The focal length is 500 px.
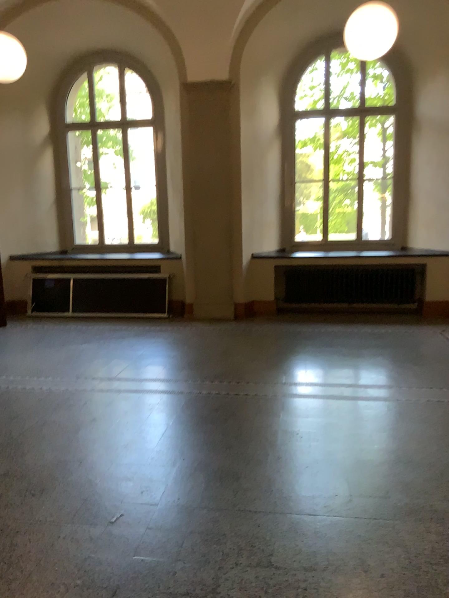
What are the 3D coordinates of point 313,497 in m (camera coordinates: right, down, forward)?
(0.47, 1.07, 2.59)

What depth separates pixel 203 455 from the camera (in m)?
3.08

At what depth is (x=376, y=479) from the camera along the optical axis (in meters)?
2.76

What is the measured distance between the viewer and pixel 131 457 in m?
3.06

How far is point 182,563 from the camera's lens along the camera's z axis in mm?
2141

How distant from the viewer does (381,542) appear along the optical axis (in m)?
2.24

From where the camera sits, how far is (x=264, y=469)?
290cm

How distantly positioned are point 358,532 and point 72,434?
1.99 metres

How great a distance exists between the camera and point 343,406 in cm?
381

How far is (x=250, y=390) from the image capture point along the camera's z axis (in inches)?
166

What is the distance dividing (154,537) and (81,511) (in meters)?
0.45

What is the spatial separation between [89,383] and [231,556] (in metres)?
2.60

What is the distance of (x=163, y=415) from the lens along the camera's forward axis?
12.2ft

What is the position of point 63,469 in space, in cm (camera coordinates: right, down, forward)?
(-95, 105, 293)

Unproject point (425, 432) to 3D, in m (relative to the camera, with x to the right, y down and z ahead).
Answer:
(1.35, 0.93, 3.32)
